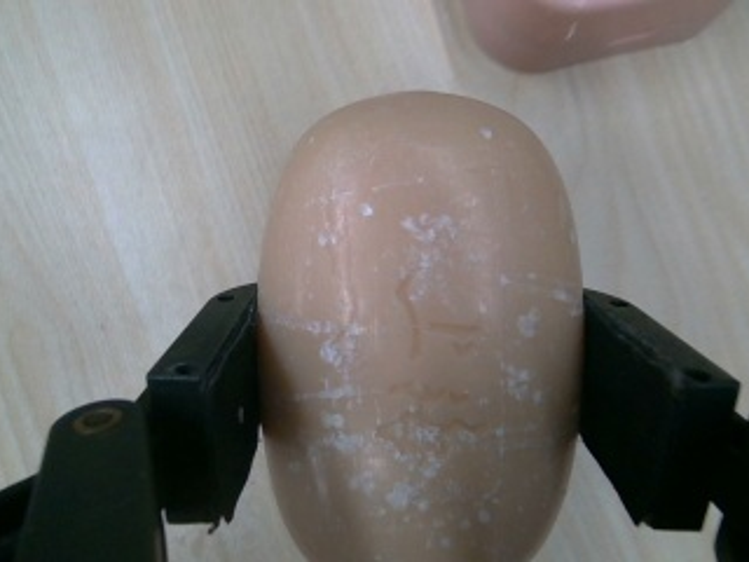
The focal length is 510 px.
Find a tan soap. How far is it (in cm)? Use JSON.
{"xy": [422, 275], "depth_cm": 7.1}
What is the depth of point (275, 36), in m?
0.16
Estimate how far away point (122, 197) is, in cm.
15.6
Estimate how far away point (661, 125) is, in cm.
16.6
